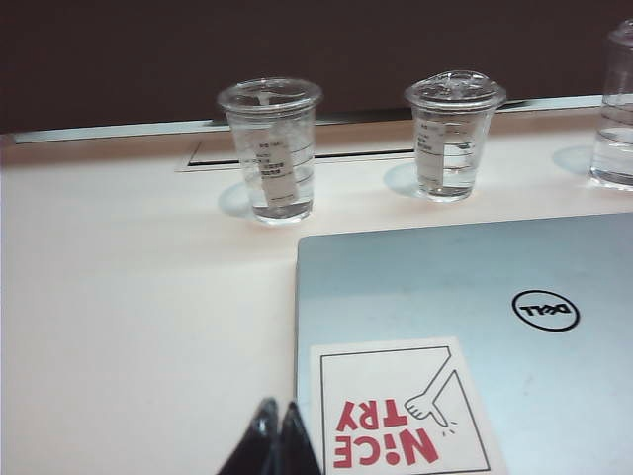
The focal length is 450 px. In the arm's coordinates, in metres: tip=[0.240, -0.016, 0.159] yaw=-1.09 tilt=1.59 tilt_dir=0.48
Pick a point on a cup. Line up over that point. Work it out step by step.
Cup: pixel (269, 111)
Going straight down, the gripper lands: below the picture
Offset right in the picture ~ -0.041 m
Offset up in the picture ~ 0.323 m
Picture right, in the arm's axes = (cos(yaw), sin(yaw)) = (cos(-1.09), sin(-1.09)) = (0.462, -0.887)
Picture up, in the arm's axes = (-sin(yaw), cos(yaw)) = (0.887, 0.462)
Move = offset right * picture right + offset up * picture up = -0.041 * (0.462, -0.887) + 0.323 * (0.887, 0.462) = (0.268, 0.186) m
Target = tip + move = (0.240, -0.016) + (0.268, 0.186) = (0.508, 0.170) m
Distance to move = sqrt(0.268**2 + 0.186**2) = 0.326 m
Lined up before the move (within 0.02 m)? 0.326 >= 0.02, so no
